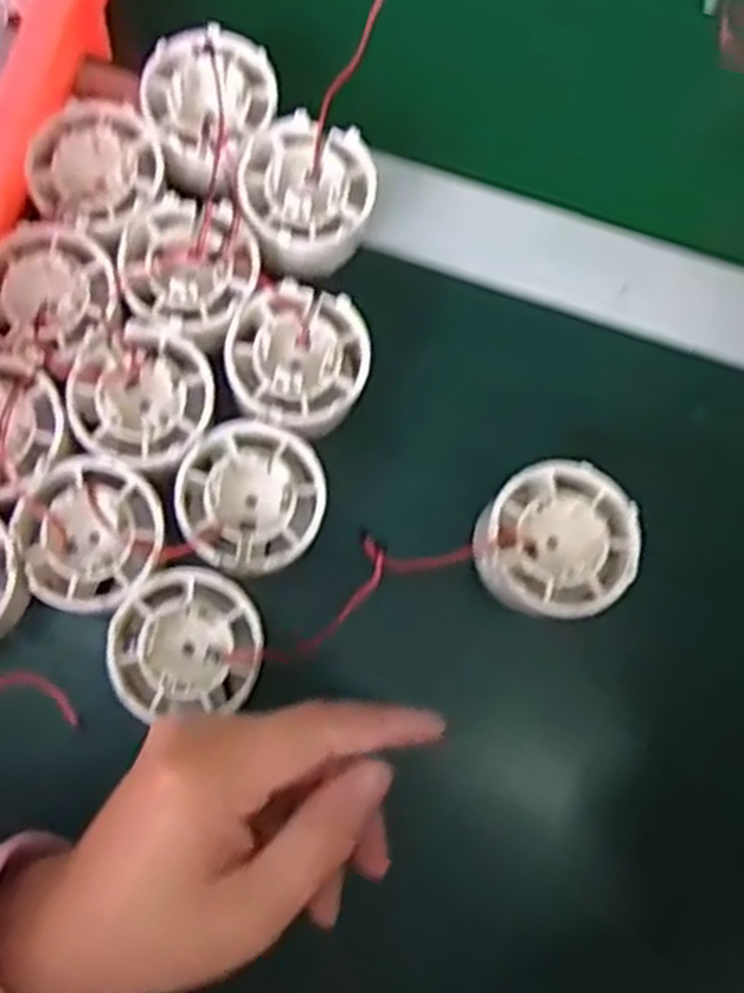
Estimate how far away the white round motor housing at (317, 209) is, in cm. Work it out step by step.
Edges: (304, 110), (304, 279)
Physical span ≈ 6.7 cm
Span in pixels = 279 - 110 = 169 px
Focal length ≈ 930 px
Depth = focal length · physical span / span in pixels = 930 · 6.7 / 169 = 36.9 cm
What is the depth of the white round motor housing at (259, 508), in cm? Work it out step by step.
Edges: (247, 419), (247, 578)
Physical span ≈ 5.7 cm
Span in pixels = 578 - 419 = 159 px
Depth = focal length · physical span / span in pixels = 930 · 5.7 / 159 = 33.3 cm
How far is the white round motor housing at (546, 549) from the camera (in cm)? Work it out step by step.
Edges: (472, 539), (642, 539)
Physical span ≈ 6.1 cm
Span in pixels = 642 - 472 = 170 px
Depth = focal length · physical span / span in pixels = 930 · 6.1 / 170 = 33.4 cm
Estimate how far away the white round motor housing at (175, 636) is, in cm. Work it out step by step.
Edges: (105, 645), (264, 645)
Physical span ≈ 5.5 cm
Span in pixels = 264 - 105 = 159 px
Depth = focal length · physical span / span in pixels = 930 · 5.5 / 159 = 32.2 cm
